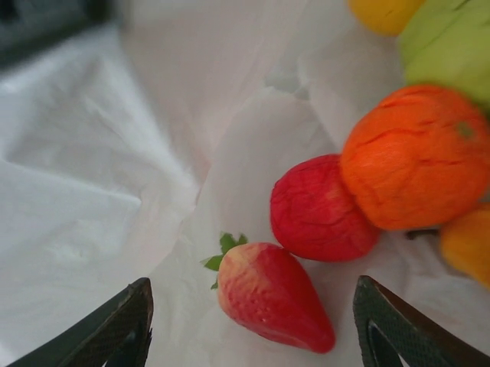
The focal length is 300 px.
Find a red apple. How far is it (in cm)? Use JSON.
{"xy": [322, 208], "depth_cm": 14.7}
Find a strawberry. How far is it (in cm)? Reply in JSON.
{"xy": [276, 294], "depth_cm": 15.4}
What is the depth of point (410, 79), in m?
0.14
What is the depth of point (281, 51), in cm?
30.4
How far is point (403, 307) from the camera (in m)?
0.07
